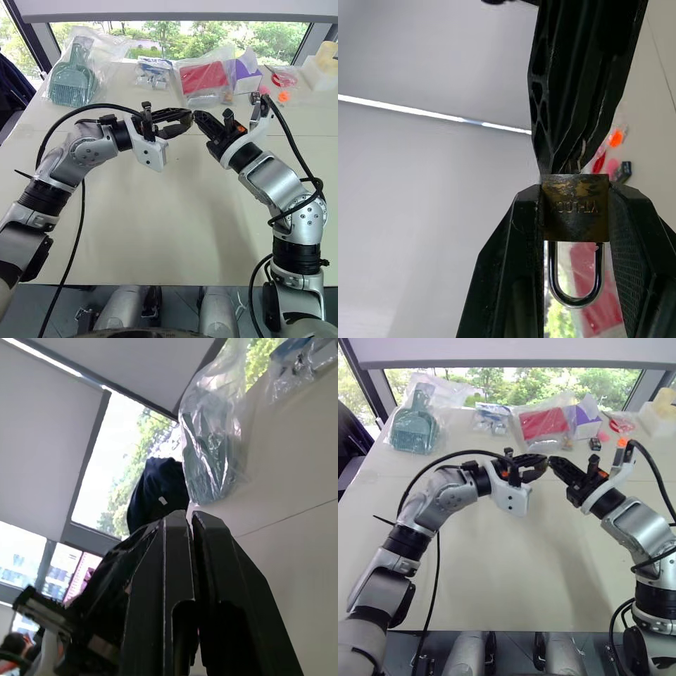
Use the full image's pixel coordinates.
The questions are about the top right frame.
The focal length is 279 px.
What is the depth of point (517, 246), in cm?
6.5
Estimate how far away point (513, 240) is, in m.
0.066
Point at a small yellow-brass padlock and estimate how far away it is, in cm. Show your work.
Position in the image: (574, 208)
Endpoints: (574, 241), (575, 174)
Size in the image = √((575 − 574)² + (241 − 174)²) = 67 px
Physical size ≈ 2.4 cm
Depth = focal length × physical size ÷ size in the image = 279 × 2.4 ÷ 67 = 10.0 cm
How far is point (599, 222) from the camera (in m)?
0.095
